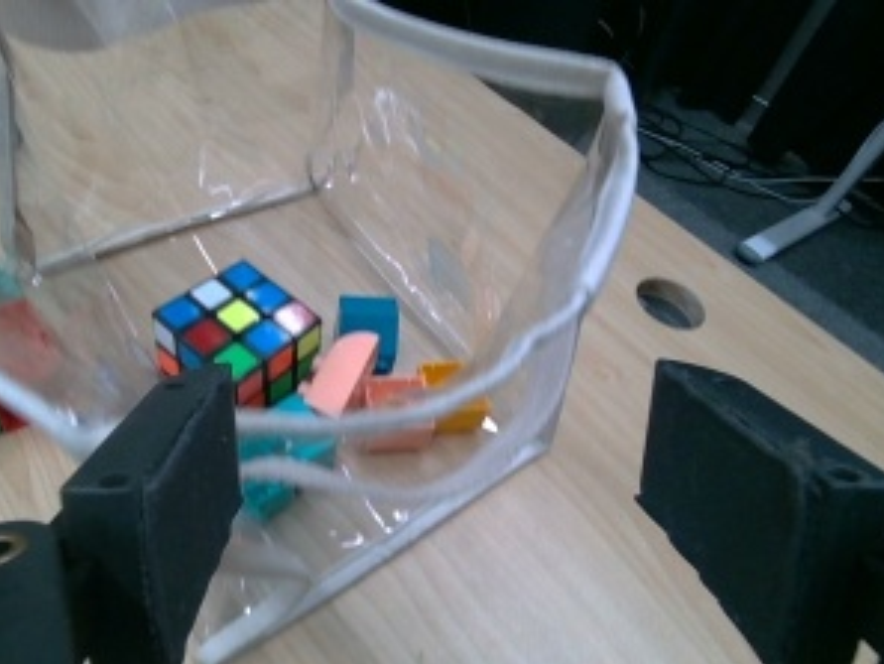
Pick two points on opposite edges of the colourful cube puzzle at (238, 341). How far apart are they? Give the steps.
Real size ≈ 6.7 cm
Edges: (179, 298), (297, 384)
Size in the image = √((297 - 179)² + (384 - 298)²) = 146 px
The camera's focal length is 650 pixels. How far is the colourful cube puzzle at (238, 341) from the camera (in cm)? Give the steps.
Depth = focal length × real size / size in the image = 650 × 6.7 / 146 = 29.8 cm
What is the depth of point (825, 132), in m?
1.933
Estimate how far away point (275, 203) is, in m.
0.439
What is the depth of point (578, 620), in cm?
29.5
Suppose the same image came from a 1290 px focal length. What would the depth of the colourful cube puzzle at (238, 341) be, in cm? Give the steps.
Depth = focal length × real size / size in the image = 1290 × 6.7 / 146 = 59.2 cm
